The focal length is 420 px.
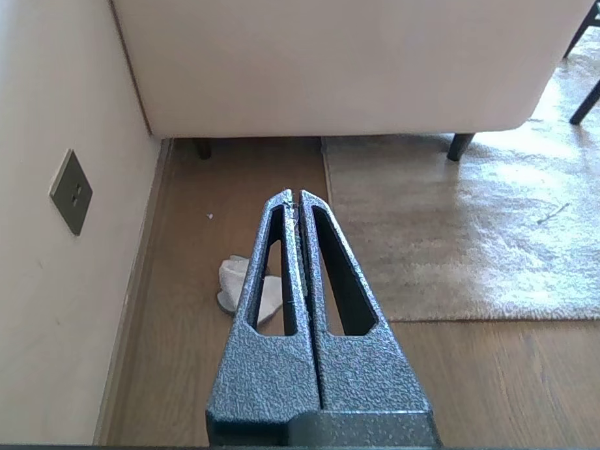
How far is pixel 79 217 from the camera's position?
55.2 centimetres

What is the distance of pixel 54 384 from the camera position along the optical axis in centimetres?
48.9

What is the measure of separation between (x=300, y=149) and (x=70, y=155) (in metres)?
0.691

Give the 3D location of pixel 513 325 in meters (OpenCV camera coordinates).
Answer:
(0.408, 0.195, 0.859)

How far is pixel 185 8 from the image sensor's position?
71.6 centimetres

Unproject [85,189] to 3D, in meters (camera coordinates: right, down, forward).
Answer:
(-0.305, -0.051, 0.577)

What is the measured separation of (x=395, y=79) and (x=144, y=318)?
2.251 feet

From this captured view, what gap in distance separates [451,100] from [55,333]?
839 millimetres

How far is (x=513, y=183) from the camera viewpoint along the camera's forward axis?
1.093m

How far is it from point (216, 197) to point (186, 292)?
0.870 feet

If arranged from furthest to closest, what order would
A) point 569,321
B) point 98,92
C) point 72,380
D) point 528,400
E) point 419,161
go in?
point 419,161 > point 569,321 > point 528,400 > point 98,92 > point 72,380

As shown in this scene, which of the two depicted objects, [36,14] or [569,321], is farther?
[569,321]

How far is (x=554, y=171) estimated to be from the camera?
44.32 inches

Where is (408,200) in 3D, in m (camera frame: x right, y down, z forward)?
(0.252, -0.058, 1.039)

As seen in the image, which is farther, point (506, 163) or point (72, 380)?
point (506, 163)

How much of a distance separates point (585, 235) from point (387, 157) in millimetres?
466

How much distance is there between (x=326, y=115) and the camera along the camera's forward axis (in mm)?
919

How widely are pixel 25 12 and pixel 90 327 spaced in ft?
1.366

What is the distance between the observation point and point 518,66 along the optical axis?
867mm

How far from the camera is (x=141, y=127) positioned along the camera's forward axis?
873 millimetres

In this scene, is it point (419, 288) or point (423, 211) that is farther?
point (423, 211)

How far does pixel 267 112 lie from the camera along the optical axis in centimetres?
90.0

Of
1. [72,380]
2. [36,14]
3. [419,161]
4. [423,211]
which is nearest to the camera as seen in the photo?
[36,14]
